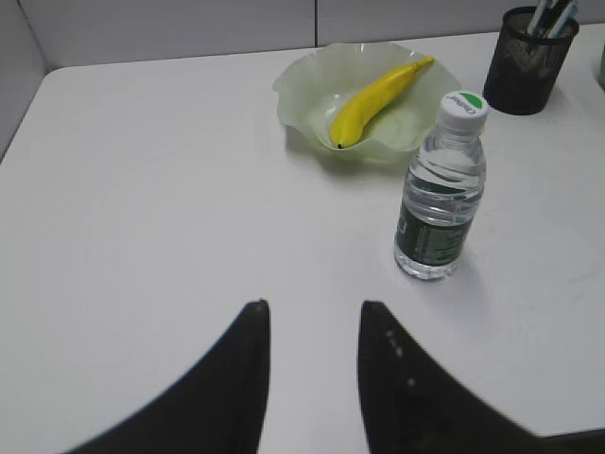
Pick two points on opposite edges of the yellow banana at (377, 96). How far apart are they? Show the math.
Physical size ≈ 3.4 cm
Edge pixels: (366, 86), (387, 105)
Size in pixels = √((387 − 366)² + (105 − 86)²) = 28 px
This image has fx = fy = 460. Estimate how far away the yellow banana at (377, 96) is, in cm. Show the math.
Depth = focal length × physical size / size in pixels = 460 × 3.4 / 28 = 55.9 cm
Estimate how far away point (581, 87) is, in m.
0.619
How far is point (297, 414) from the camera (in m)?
0.342
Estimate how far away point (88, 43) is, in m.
0.656
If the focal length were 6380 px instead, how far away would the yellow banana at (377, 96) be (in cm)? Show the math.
Depth = focal length × physical size / size in pixels = 6380 × 3.4 / 28 = 774.7 cm
